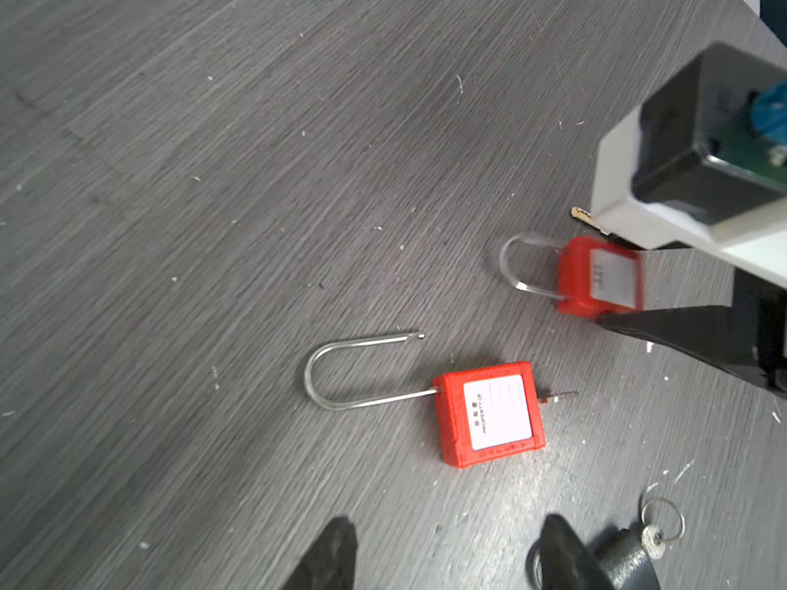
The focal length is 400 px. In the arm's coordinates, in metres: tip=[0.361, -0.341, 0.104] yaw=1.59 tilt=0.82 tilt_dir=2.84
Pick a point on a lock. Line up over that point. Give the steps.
Lock: pixel (598, 269)
Where the gripper would land: (373, 499)
Gap right in the image ≈ 0.115 m
Gap up in the image ≈ 0.107 m
Image right, in the arm's axes = (cos(yaw), sin(yaw)) = (cos(1.59), sin(1.59)) = (-0.019, 1.000)
Image up, in the arm's axes = (-sin(yaw), cos(yaw)) = (-1.000, -0.019)
Move = gap right × image right + gap up × image up = 0.115 × (-0.019, 1.000) + 0.107 × (-1.000, -0.019) = (-0.109, 0.113) m
Goal = tip + move = (0.361, -0.341) + (-0.109, 0.113) = (0.252, -0.228) m
Length of the move = √((-0.109)² + 0.113²) = 0.157 m
Lined up before moving (within 0.02 m)? 0.157 ≥ 0.02, so no
